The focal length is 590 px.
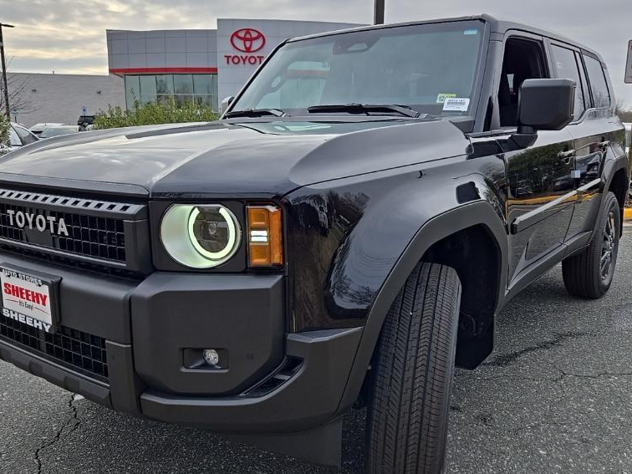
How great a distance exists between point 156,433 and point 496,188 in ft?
5.75

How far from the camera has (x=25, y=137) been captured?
9.20m

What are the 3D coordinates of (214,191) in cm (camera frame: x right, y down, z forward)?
(-28, -12, 161)

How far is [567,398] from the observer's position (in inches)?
112

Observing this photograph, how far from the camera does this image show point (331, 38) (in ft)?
10.8

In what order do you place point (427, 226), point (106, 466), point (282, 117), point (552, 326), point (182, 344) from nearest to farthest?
point (182, 344) → point (427, 226) → point (106, 466) → point (282, 117) → point (552, 326)

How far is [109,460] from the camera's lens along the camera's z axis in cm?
233

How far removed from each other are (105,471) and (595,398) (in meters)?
2.21

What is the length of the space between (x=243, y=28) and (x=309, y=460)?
24.3 m

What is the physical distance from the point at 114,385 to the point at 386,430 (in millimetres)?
838

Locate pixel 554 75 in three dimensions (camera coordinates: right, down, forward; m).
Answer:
(1.37, -0.93, 3.42)

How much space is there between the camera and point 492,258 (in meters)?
2.49

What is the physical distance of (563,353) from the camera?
3407 mm

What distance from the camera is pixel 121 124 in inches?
392

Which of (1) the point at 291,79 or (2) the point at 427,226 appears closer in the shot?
(2) the point at 427,226

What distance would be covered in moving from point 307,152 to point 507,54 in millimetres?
1605

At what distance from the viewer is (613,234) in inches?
175

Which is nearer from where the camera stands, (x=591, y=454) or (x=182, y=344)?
(x=182, y=344)

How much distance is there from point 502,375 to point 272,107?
1.84 m

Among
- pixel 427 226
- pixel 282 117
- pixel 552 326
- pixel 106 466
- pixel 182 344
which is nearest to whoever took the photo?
pixel 182 344

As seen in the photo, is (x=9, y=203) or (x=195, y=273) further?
(x=9, y=203)

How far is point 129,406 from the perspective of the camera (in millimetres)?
1698

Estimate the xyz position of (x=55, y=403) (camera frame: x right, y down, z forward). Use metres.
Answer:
(-1.23, 0.79, 2.81)
